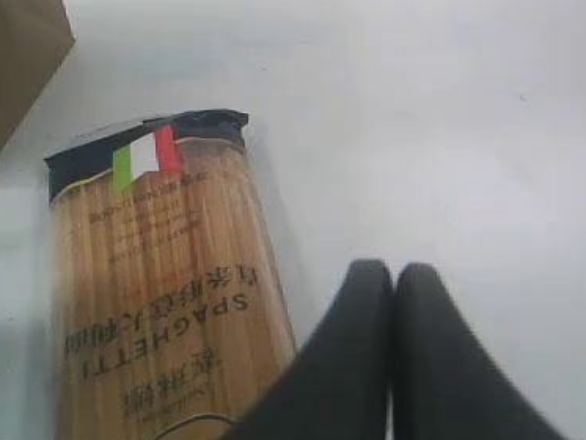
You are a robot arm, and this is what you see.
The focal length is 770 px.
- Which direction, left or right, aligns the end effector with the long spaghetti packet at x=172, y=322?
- left
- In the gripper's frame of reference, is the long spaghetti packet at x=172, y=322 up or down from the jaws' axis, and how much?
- The gripper should go 10 cm down.
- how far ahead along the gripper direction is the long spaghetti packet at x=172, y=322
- Estimated 14 cm.
